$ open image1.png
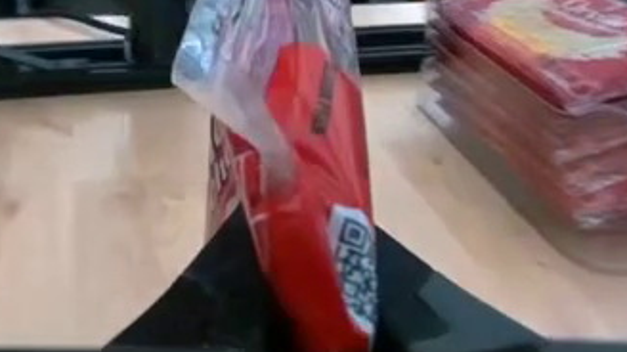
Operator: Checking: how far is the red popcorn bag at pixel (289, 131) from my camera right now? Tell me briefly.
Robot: Approximately 76 millimetres.
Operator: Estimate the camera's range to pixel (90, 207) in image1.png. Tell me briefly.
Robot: It's roughly 388 millimetres from the lens.
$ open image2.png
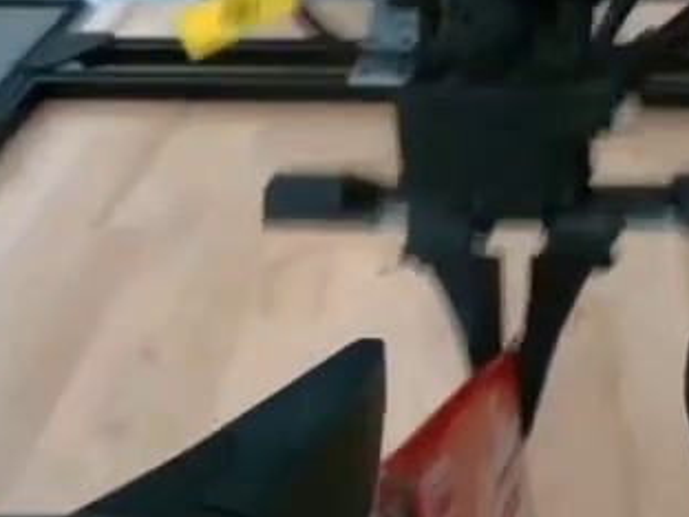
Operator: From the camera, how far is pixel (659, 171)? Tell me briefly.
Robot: Roughly 502 millimetres from the viewpoint.
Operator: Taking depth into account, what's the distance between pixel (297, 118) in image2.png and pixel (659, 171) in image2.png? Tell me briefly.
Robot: roughly 296 millimetres
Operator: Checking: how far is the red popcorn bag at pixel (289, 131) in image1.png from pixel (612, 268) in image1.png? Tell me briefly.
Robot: It comes to 372 millimetres.
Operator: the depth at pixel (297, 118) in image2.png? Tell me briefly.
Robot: Its depth is about 610 millimetres.
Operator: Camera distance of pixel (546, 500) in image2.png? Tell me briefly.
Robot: Estimated at 354 millimetres.
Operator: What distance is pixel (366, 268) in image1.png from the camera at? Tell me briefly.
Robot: Around 75 millimetres.
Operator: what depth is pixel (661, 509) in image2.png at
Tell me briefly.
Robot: Roughly 338 millimetres.
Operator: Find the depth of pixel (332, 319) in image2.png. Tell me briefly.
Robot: Close to 458 millimetres.
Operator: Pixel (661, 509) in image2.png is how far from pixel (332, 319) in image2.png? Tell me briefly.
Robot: I get 222 millimetres.
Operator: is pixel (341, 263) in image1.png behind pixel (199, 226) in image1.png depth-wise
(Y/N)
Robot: N
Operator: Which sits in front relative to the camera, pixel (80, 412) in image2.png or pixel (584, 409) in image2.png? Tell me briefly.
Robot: That's pixel (584, 409) in image2.png.
